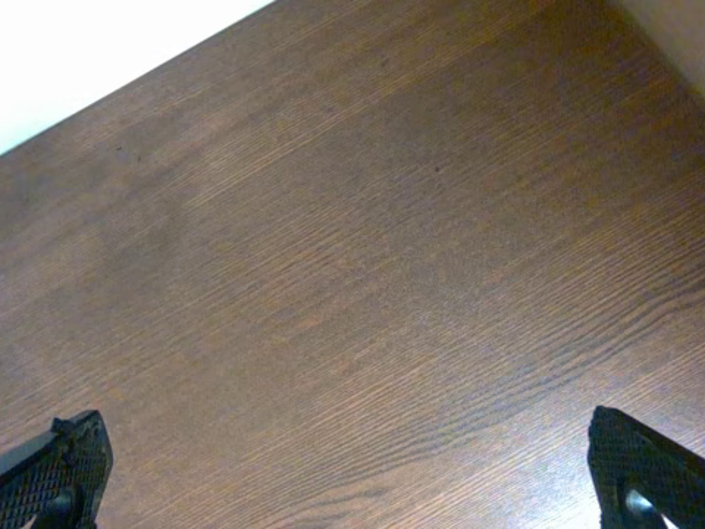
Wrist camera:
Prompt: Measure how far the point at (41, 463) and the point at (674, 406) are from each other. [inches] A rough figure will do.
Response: Roughly 16 inches

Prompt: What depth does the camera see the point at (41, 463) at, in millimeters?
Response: Roughly 76 millimeters

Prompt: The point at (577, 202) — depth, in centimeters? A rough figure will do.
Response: Roughly 39 centimeters

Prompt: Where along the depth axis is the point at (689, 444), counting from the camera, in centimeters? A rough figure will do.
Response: Roughly 34 centimeters

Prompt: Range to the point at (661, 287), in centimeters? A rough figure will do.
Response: Roughly 37 centimeters

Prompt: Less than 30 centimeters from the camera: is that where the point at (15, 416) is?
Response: No

